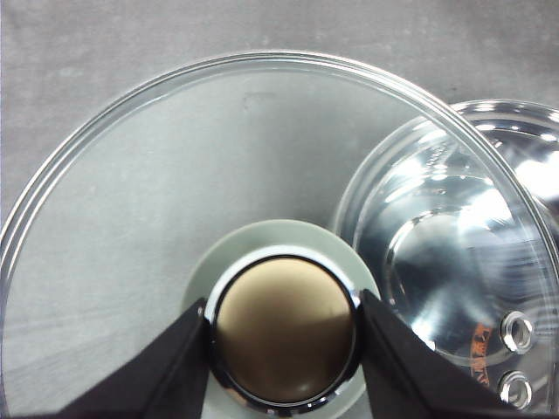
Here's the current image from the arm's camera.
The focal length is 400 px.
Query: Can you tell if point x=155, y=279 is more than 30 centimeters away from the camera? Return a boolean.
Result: True
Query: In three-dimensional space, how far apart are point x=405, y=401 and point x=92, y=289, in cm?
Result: About 39.6 centimeters
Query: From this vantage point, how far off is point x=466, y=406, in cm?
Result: About 6.9 centimeters
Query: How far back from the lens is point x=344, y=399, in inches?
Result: About 4.9 inches
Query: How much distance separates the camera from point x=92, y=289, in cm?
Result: About 40.1 centimeters
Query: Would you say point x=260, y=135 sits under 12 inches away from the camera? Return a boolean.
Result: False
